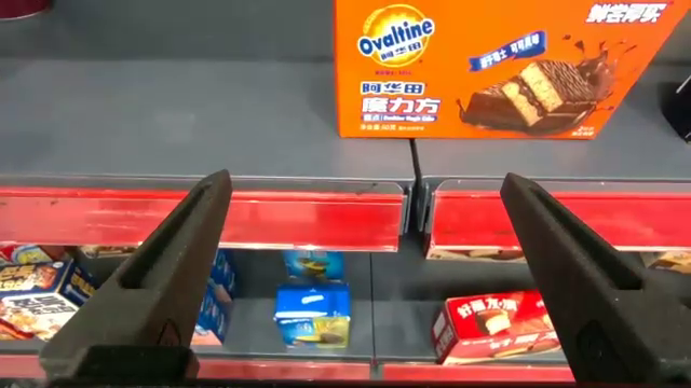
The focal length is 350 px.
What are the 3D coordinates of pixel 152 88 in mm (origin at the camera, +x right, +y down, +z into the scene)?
(-154, -85, 287)

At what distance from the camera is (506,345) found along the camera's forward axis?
486mm

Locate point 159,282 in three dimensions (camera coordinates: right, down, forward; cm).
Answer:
(-4.0, 2.0, 7.7)

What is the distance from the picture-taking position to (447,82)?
20.9 centimetres

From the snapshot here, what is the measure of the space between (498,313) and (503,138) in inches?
12.92

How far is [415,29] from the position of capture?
18.6 cm

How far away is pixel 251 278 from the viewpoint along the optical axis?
0.613 m

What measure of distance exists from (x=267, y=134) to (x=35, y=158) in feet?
0.506

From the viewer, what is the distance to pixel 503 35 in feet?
0.609

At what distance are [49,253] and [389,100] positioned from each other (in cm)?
62.0

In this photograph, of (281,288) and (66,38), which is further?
(281,288)

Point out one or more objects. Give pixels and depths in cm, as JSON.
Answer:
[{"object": "orange chocolate-wafer box", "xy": [487, 65], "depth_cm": 19.9}]

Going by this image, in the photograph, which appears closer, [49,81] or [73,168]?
[73,168]

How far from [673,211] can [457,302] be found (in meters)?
0.310

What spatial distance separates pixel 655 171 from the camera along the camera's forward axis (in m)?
0.218

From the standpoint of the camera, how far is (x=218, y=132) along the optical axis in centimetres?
25.3

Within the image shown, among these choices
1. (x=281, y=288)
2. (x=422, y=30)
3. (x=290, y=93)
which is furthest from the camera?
(x=281, y=288)

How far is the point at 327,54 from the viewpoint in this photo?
0.316 meters
